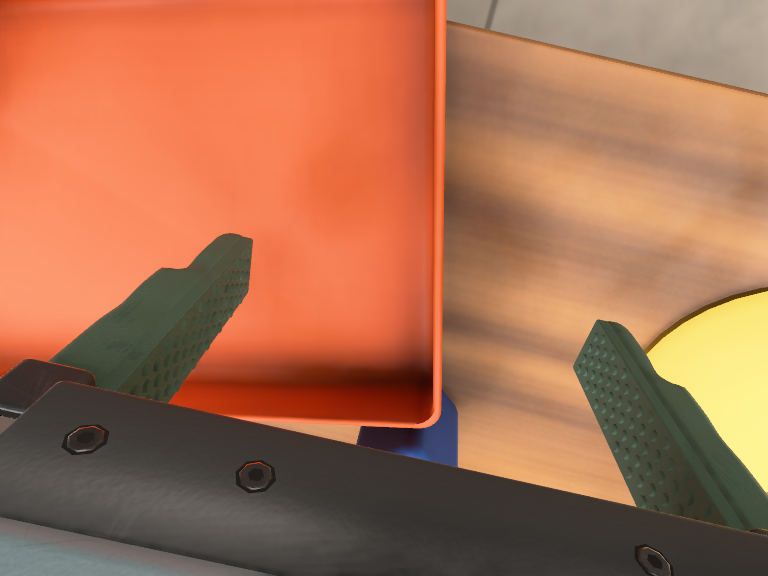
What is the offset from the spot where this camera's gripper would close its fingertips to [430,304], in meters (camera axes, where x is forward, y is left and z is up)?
(0.026, -0.006, -0.001)

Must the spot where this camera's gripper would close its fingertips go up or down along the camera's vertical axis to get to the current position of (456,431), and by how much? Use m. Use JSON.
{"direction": "down", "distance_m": 0.058}

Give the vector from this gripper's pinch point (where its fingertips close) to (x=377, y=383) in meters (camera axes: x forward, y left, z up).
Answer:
(0.039, 0.014, -0.033)

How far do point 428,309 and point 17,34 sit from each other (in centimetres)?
17.5

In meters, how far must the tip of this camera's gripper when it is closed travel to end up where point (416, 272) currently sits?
0.03

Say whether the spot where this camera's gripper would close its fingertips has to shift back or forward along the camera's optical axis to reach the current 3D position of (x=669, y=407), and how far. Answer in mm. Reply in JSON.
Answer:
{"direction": "back", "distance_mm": 40}

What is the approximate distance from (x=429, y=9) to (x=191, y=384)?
0.17 m

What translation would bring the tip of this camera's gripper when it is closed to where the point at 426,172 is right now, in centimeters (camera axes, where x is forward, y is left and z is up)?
(1.1, -0.3, 4.6)

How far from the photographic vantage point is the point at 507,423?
226 mm

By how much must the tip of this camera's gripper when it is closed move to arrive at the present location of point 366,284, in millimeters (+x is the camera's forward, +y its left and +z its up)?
(28, 18, 7)

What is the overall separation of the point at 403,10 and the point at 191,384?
0.16 m

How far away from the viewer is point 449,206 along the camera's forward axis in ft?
0.59

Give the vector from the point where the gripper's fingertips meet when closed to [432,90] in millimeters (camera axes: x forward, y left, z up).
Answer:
(1, -4, 70)

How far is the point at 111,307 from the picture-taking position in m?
0.20

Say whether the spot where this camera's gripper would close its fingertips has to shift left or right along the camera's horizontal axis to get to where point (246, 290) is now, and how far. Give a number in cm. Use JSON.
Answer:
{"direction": "left", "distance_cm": 5.5}

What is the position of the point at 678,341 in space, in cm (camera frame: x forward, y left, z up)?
(18.7, -11.7, -2.1)

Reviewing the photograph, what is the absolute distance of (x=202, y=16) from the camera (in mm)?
156

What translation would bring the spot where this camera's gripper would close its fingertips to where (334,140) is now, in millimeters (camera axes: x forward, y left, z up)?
(12, 29, 57)

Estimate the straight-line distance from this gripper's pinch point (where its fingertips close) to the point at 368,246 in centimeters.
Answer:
3.5

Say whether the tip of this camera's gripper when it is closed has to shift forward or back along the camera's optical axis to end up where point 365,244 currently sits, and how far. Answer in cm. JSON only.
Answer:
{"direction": "forward", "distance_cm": 2.3}
